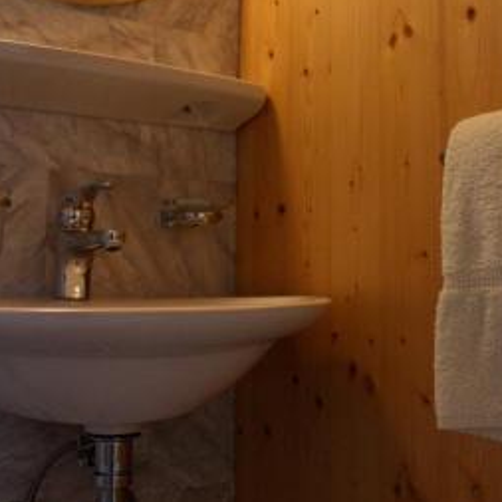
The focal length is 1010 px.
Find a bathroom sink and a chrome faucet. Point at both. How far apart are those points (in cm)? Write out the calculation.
Bathroom sink: at (90, 352), depth ≈ 108.2 cm
Chrome faucet: at (80, 243), depth ≈ 139.5 cm
Offset in the image plane ≈ 13.9 cm
Depth offset = 139.5 - 108.2 = 31.3 cm
Total distance = sqrt(offset in the image plane^2 + depth offset^2) = sqrt(13.9^2 + 31.3^2) = 34.2 cm
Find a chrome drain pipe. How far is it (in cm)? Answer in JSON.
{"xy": [114, 477], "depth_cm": 129.0}
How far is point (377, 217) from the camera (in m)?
1.320
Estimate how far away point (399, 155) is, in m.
1.296
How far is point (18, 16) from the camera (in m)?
1.472
